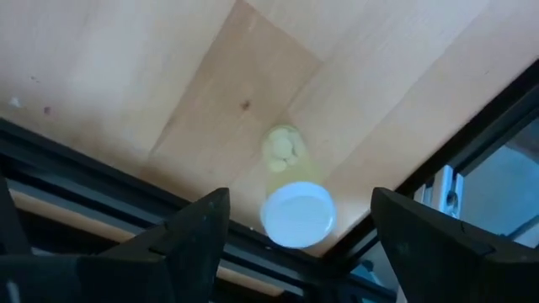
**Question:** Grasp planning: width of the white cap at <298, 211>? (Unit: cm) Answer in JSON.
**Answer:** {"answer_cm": 2.7}

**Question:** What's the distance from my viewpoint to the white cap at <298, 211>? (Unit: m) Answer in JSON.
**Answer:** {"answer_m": 0.099}

